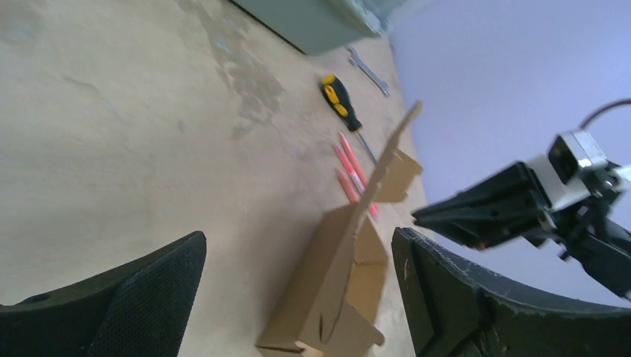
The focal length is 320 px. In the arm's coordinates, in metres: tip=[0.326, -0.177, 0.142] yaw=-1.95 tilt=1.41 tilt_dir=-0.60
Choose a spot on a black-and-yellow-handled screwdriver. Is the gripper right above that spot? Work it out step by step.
Black-and-yellow-handled screwdriver: pixel (332, 87)
Where the gripper would land: (157, 266)
Error right in the image ≈ 0.172 m
Error up in the image ≈ 0.269 m
Image right, in the arm's axes = (cos(yaw), sin(yaw)) = (cos(-1.95), sin(-1.95)) = (-0.370, -0.929)
Image up, in the arm's axes = (-sin(yaw), cos(yaw)) = (0.929, -0.370)
Move = error right × image right + error up × image up = 0.172 × (-0.370, -0.929) + 0.269 × (0.929, -0.370) = (0.186, -0.259) m
Goal = tip + move = (0.326, -0.177) + (0.186, -0.259) = (0.512, -0.436) m
Distance to move = √(0.186² + (-0.259)²) = 0.319 m
Lined up (within 0.02 m)? 0.319 ≥ 0.02, so no
